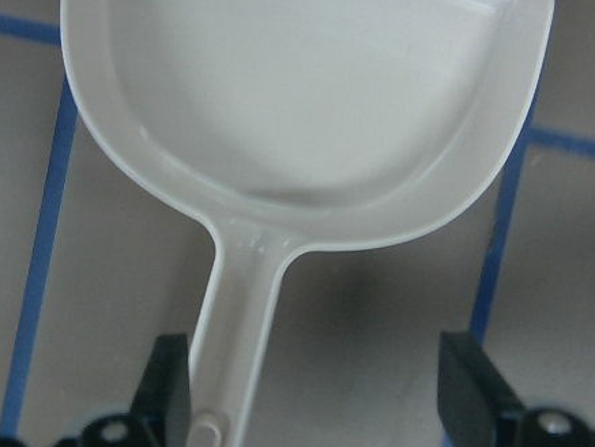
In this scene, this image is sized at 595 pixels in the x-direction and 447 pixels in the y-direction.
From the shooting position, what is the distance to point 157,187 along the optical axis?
0.304 m

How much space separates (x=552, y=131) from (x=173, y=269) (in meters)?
0.218

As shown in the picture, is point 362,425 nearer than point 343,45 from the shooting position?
No

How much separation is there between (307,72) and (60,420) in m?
0.225

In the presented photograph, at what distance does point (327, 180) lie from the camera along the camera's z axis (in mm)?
337

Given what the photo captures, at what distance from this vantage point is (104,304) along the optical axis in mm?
333

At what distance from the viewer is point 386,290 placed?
1.146ft

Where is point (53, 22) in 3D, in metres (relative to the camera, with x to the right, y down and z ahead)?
(-0.125, -0.103, 0.318)

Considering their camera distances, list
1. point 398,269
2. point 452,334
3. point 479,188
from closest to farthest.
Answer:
point 452,334 < point 479,188 < point 398,269

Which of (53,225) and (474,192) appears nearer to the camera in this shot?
(474,192)

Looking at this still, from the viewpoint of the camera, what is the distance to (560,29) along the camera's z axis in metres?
0.348

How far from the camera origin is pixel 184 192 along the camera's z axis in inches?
12.36

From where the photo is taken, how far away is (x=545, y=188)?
1.163ft

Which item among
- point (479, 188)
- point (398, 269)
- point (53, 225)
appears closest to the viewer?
point (479, 188)

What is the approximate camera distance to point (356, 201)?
0.341m

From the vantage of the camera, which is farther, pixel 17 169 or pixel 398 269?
pixel 398 269

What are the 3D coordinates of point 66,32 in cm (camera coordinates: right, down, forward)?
(-10.8, -8.9, 29.0)

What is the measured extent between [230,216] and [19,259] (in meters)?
0.117

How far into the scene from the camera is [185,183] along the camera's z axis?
1.058 feet

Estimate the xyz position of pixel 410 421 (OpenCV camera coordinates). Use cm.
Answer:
(6.2, 10.9, 35.7)

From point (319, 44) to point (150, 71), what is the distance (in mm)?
88

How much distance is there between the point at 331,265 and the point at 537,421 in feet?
0.759

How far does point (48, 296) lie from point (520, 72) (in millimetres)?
267
